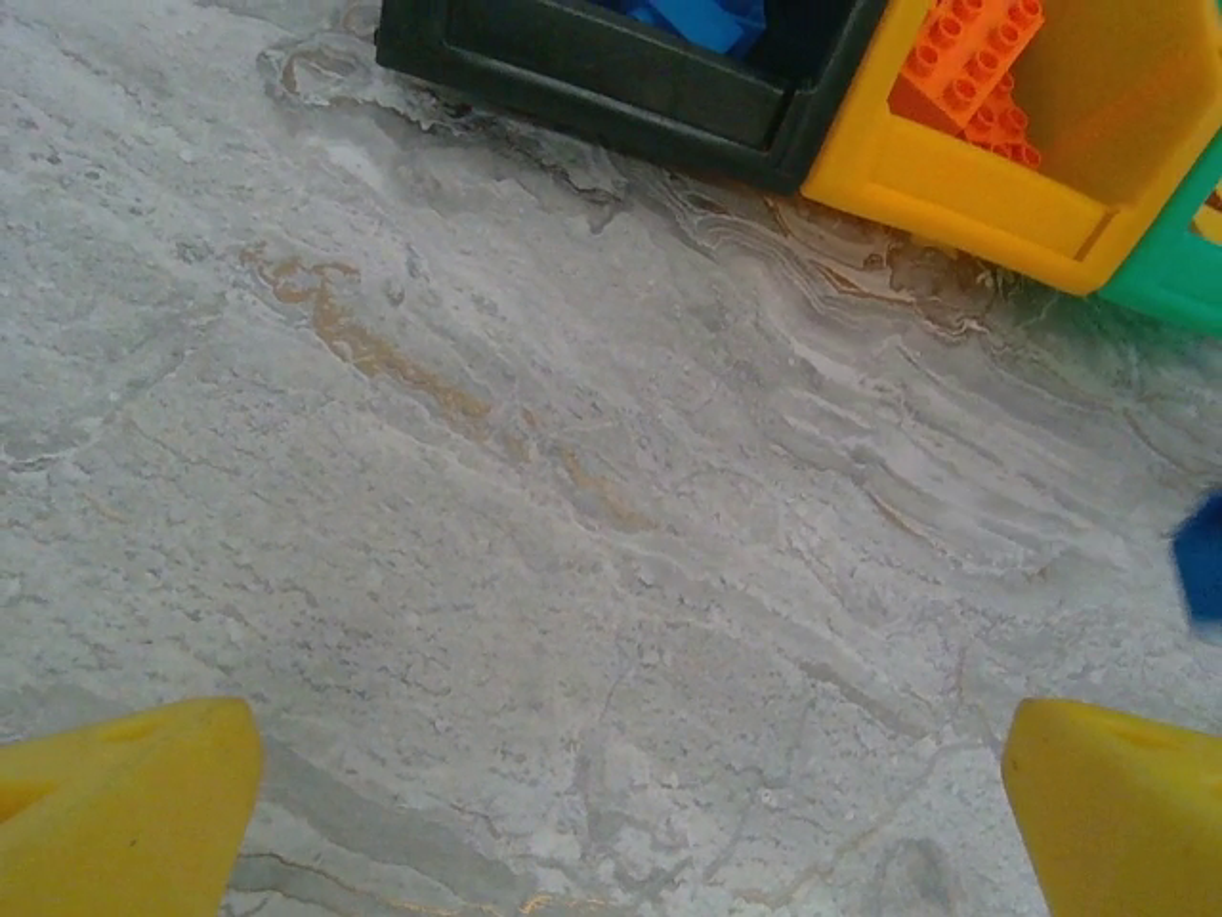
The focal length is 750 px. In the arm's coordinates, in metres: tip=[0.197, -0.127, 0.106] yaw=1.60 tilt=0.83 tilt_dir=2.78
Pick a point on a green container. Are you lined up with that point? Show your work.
Green container: at (1169, 277)
Going straight down, the gripper lands at: (477, 719)
Error right in the picture: about 0.220 m
Error up in the picture: about 0.141 m
Picture right, in the arm's axes = (cos(yaw), sin(yaw)) = (cos(1.60), sin(1.60)) = (-0.029, 1.000)
Picture up, in the arm's axes = (-sin(yaw), cos(yaw)) = (-1.000, -0.029)
Move = error right * picture right + error up * picture up = 0.220 * (-0.029, 1.000) + 0.141 * (-1.000, -0.029) = (-0.147, 0.216) m
Target = tip + move = (0.197, -0.127) + (-0.147, 0.216) = (0.050, 0.089) m
Distance to move = sqrt((-0.147)^2 + 0.216^2) = 0.261 m
Lined up (within 0.02 m)? 0.261 >= 0.02, so no
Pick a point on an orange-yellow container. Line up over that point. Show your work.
Orange-yellow container: at (1117, 77)
Going straight down, the gripper lands at: (477, 719)
Error right in the picture: about 0.195 m
Error up in the picture: about 0.205 m
Picture right, in the arm's axes = (cos(yaw), sin(yaw)) = (cos(1.60), sin(1.60)) = (-0.029, 1.000)
Picture up, in the arm's axes = (-sin(yaw), cos(yaw)) = (-1.000, -0.029)
Move = error right * picture right + error up * picture up = 0.195 * (-0.029, 1.000) + 0.205 * (-1.000, -0.029) = (-0.211, 0.189) m
Target = tip + move = (0.197, -0.127) + (-0.211, 0.189) = (-0.014, 0.062) m
Distance to move = sqrt((-0.211)^2 + 0.189^2) = 0.283 m
Already lined up (within 0.02 m)? 0.283 >= 0.02, so no
